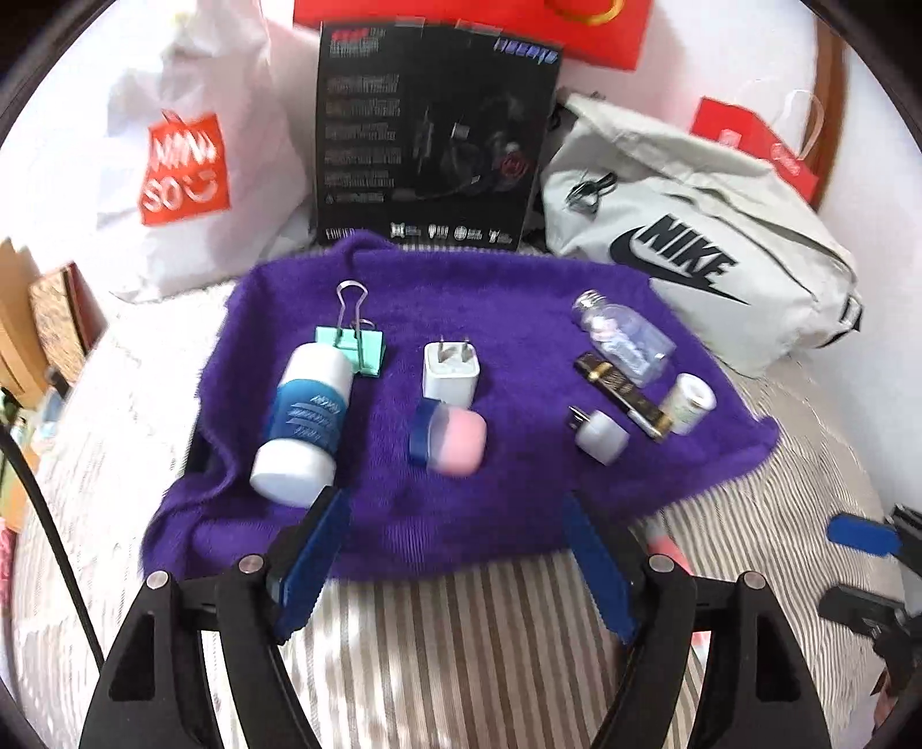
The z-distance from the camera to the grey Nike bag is 246mm.
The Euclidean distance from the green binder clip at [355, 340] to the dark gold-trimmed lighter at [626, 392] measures 173mm.
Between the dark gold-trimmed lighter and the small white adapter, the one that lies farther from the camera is the dark gold-trimmed lighter.
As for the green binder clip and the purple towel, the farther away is the purple towel.
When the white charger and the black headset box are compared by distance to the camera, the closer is the white charger.
